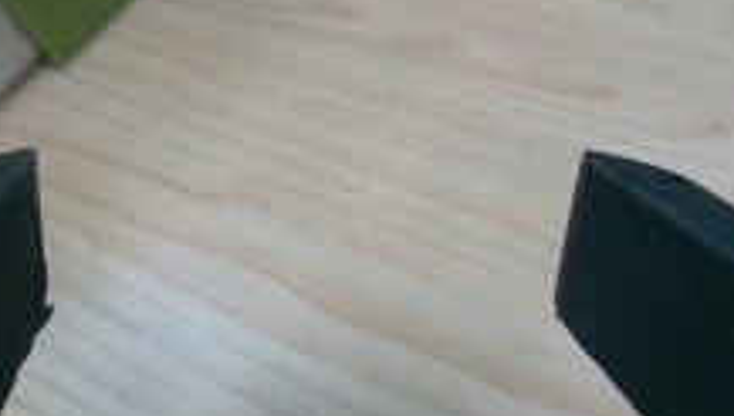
### What is the distance between the camera and point x=553, y=160? Round it.
Maybe 22 centimetres.

### how about point x=76, y=130, is it farther than 40 centimetres from the camera
Write 1 for yes and 0 for no.
0

### Is point x=448, y=410 out past 37 centimetres from the camera? Write 1 for yes and 0 for no.
0

### Point x=576, y=377 and point x=109, y=25: which is further from the camera?
Farther: point x=109, y=25

### Can you tell how far point x=65, y=306 is from the camera? Round it.
It's 16 centimetres away.

### quick q: point x=333, y=346 under 7.4 centimetres from the cam? Write 1 for yes and 0 for no.
0

